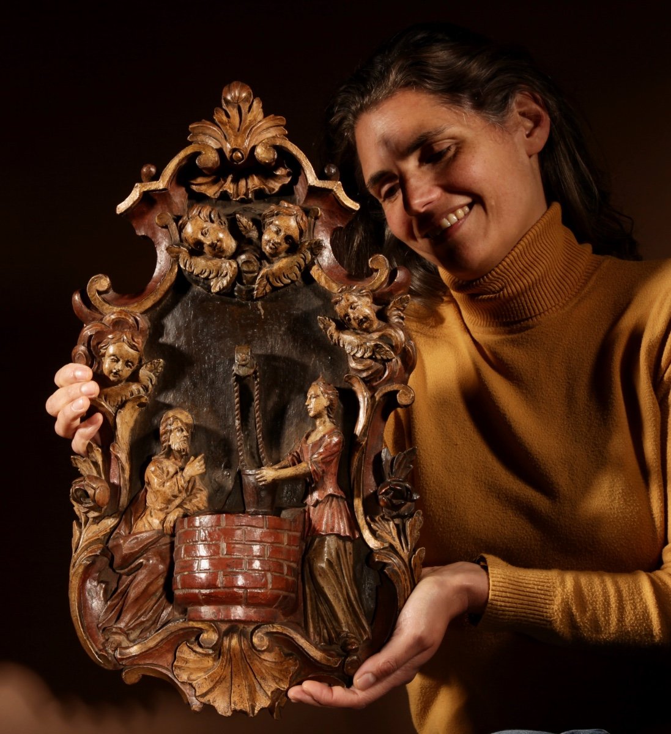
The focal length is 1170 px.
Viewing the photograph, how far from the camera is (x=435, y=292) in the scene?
1.40m

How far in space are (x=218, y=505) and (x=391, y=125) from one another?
0.44 meters

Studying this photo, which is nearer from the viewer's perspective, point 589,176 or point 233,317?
point 233,317

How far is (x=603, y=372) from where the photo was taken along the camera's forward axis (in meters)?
1.24

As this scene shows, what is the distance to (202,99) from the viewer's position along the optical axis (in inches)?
62.2

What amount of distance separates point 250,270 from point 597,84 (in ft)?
2.28

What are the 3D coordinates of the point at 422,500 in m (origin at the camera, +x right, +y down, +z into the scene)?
(0.10, 0.15, 1.28)

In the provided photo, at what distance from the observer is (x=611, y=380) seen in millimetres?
1223

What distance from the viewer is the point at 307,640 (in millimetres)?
1015

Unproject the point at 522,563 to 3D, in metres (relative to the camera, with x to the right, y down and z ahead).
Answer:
(0.20, 0.21, 1.23)

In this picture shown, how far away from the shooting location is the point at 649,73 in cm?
155

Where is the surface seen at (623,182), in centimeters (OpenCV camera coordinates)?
(39, -25, 157)

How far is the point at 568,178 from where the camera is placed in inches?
52.4

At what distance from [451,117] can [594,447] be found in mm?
374

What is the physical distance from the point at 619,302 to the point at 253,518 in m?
0.49

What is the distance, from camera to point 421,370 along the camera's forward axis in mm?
1341

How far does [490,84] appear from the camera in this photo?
1254mm

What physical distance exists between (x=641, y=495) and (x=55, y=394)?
592 mm

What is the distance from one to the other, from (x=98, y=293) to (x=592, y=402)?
525 mm

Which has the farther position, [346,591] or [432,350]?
[432,350]
